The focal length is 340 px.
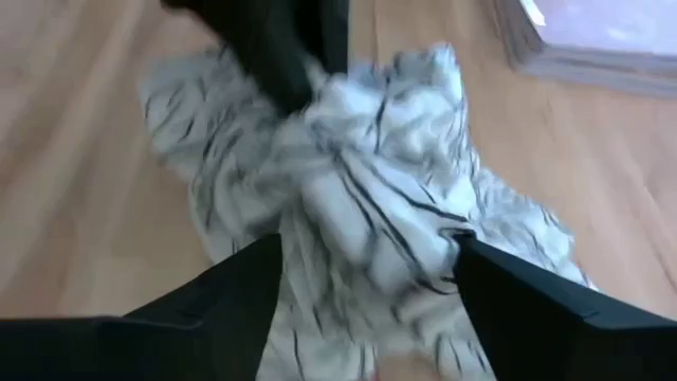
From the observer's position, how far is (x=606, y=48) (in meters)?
0.313

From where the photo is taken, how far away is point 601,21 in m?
0.343

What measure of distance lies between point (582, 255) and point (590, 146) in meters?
0.109

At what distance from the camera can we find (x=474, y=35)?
1.153ft

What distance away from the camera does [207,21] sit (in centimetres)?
12.5

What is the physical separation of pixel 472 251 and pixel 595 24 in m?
0.374

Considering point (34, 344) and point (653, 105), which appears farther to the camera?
point (653, 105)

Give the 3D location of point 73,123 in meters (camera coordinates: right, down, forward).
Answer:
(-0.191, -0.049, 0.244)

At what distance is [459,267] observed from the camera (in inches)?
3.96

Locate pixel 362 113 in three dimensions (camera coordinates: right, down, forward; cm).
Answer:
(0.8, -2.6, 11.3)

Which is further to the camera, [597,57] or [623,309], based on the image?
[597,57]

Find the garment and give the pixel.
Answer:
(360,201)

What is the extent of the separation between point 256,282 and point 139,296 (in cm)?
15.0

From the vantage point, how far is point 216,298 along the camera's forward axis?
0.210 ft

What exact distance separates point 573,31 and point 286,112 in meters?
0.345

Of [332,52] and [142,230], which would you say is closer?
[332,52]

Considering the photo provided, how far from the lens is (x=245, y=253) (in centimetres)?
8.7

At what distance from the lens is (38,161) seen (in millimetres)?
226
